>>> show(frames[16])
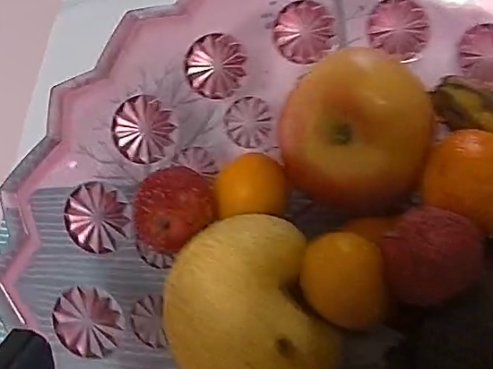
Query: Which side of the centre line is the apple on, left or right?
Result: right
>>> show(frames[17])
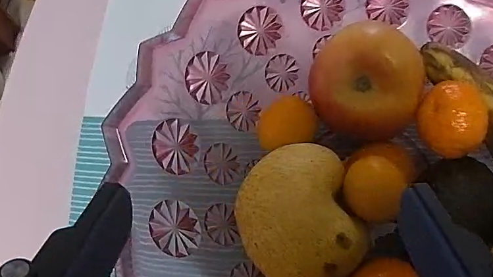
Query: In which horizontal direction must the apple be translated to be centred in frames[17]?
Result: left
